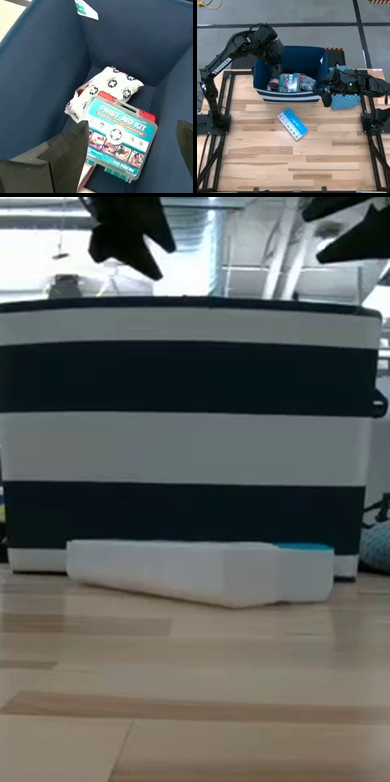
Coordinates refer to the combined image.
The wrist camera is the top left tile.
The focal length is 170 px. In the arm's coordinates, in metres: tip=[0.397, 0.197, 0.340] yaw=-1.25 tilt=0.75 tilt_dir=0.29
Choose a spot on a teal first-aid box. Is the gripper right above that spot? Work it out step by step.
Teal first-aid box: at (119, 136)
Going straight down, the gripper lands at: (121, 156)
Error right in the picture ≈ -0.003 m
Error up in the picture ≈ 0.036 m
Picture right, in the arm's axes = (cos(yaw), sin(yaw)) = (cos(-1.25), sin(-1.25)) = (0.315, -0.949)
Picture up, in the arm's axes = (-sin(yaw), cos(yaw)) = (0.949, 0.315)
Move = error right × picture right + error up × picture up = -0.003 × (0.315, -0.949) + 0.036 × (0.949, 0.315) = (0.033, 0.014) m
Goal = tip + move = (0.397, 0.197) + (0.033, 0.014) = (0.430, 0.211) m
Length of the move = √(0.033² + 0.014²) = 0.036 m
Lined up (within 0.02 m)? 0.036 ≥ 0.02, so no
